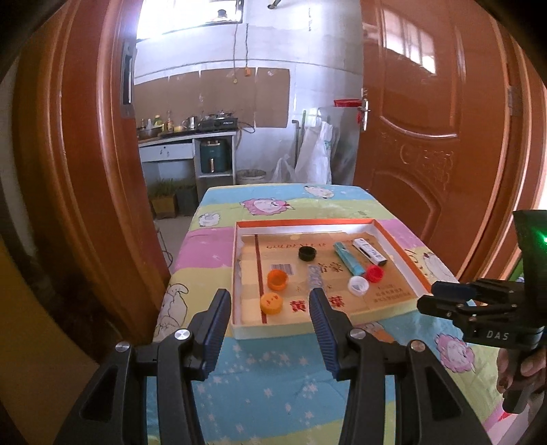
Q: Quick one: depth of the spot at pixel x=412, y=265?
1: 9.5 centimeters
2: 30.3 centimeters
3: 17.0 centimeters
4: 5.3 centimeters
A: 2
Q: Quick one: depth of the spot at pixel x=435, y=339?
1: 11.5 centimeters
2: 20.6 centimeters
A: 2
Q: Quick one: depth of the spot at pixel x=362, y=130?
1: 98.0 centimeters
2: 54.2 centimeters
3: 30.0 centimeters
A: 1
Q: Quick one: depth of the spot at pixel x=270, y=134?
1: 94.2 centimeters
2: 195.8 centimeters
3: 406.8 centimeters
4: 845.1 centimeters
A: 2
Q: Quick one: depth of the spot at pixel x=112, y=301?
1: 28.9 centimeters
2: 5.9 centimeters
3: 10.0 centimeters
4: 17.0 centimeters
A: 4
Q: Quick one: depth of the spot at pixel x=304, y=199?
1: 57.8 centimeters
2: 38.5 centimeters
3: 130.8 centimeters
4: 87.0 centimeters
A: 1
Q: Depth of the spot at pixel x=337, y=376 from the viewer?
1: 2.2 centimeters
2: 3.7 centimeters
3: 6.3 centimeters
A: 3
